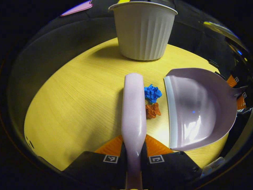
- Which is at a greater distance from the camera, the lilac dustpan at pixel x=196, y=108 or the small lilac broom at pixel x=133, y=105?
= lilac dustpan
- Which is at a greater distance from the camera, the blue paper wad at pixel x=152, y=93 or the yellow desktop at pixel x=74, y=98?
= yellow desktop
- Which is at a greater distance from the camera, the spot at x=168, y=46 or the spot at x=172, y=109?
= spot at x=168, y=46
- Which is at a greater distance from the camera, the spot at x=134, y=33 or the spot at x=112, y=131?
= spot at x=134, y=33
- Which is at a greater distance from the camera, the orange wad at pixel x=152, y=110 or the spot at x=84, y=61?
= spot at x=84, y=61
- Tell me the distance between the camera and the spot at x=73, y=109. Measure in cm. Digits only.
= 17.5
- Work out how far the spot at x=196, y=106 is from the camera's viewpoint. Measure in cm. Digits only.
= 15.7
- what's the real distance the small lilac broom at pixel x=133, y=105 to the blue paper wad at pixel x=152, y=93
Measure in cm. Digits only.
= 6.4
